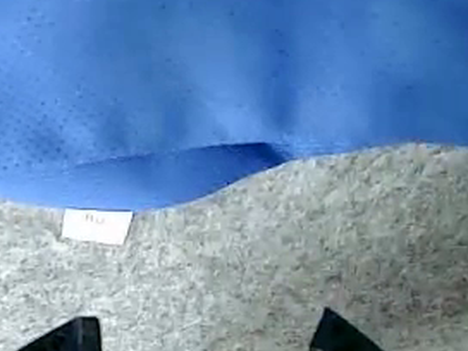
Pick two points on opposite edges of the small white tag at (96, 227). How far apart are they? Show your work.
Real size ≈ 1.4 cm
Endpoints: (62, 225), (127, 229)
Apparent size = √((127 - 62)² + (229 - 225)²) = 65 px
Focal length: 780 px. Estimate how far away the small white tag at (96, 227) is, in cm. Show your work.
Distance from the camera = focal length · real size / apparent size = 780 · 1.4 / 65 = 16.8 cm
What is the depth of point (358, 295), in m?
0.175
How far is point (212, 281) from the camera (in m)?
0.171
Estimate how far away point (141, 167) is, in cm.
15.1
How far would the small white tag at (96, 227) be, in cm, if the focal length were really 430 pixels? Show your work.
Distance from the camera = focal length · real size / apparent size = 430 · 1.4 / 65 = 9.3 cm
